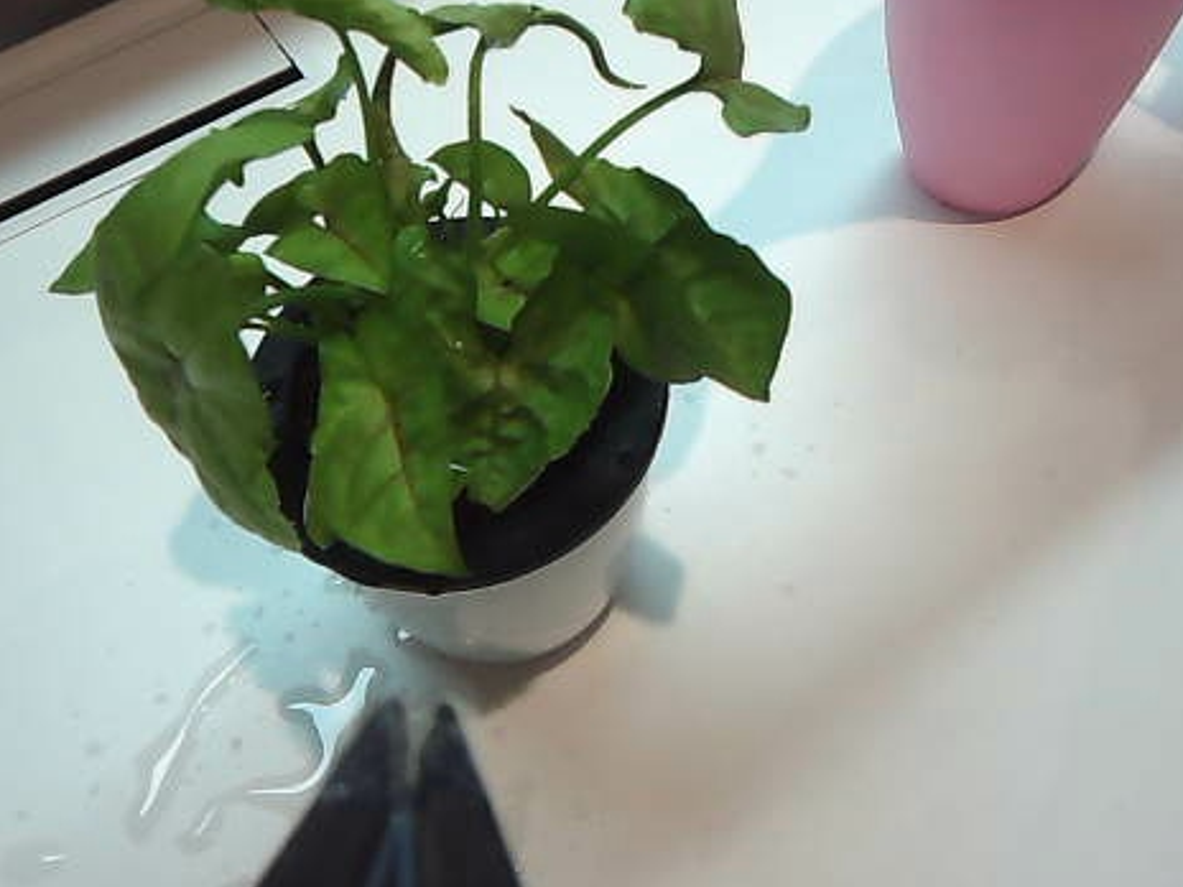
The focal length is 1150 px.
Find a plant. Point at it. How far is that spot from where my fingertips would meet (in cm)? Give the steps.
Where the fingertips would meet: pixel (415, 747), depth ≈ 9.5 cm
Plant: pixel (465, 342), depth ≈ 27.3 cm
Forward = object depth − fingertip depth = 27.3 − 9.5 = 17.8 cm
Right of the fingertips ≈ -0.6 cm
Down from the fingertips ≈ -2.4 cm
Total distance = √(forward² + right² + down²) = √(17.8² + (-0.6)² + (-2.4)²) = 18.0 cm
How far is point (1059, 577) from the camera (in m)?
0.427
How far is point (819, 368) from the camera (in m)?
0.493
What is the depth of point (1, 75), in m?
0.680
